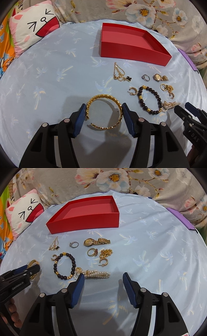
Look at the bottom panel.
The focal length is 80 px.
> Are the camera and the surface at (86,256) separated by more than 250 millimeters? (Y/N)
N.
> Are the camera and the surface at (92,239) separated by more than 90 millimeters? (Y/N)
Y.
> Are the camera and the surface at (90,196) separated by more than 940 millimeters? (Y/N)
N.
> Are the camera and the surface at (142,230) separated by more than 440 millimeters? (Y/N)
N.
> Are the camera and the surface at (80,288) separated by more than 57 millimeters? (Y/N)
Y.
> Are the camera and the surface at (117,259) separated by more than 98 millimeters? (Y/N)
Y.
